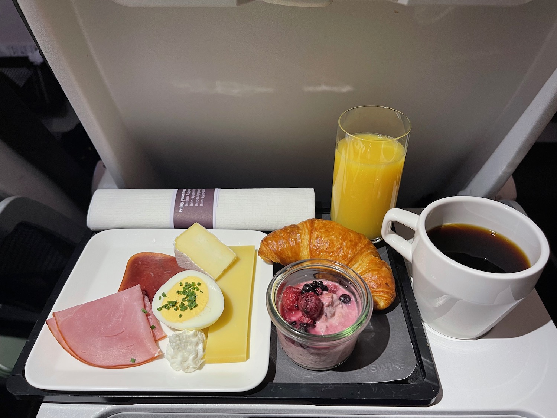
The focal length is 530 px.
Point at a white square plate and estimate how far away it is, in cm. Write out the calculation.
Position in the image: (159, 371)
Edges: (42, 329), (269, 317)
Apparent size = sqrt((269 - 42)^2 + (329 - 317)^2) = 227 px
Physical size ≈ 16.7 cm
Distance = focal length * physical size / apparent size = 530 * 16.7 / 227 = 39.0 cm
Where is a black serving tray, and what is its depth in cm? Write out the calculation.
Position in the image: (268, 388)
Edges: (10, 375), (432, 365)
Apparent size = sqrt((432 - 10)^2 + (375 - 365)^2) = 422 px
Physical size ≈ 29.3 cm
Distance = focal length * physical size / apparent size = 530 * 29.3 / 422 = 36.8 cm
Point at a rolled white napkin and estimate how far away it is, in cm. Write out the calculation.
Position in the image: (222, 208)
Edges: (88, 211), (314, 207)
Apparent size = sqrt((314 - 88)^2 + (211 - 207)^2) = 226 px
Physical size ≈ 19.9 cm
Distance = focal length * physical size / apparent size = 530 * 19.9 / 226 = 46.7 cm
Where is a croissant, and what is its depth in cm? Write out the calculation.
Position in the image: (334, 250)
Edges: (273, 231), (394, 278)
Apparent size = sqrt((394 - 273)^2 + (278 - 231)^2) = 130 px
Physical size ≈ 10.3 cm
Distance = focal length * physical size / apparent size = 530 * 10.3 / 130 = 42.0 cm
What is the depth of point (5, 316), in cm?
45.4
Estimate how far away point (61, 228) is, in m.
0.521
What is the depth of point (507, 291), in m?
0.347
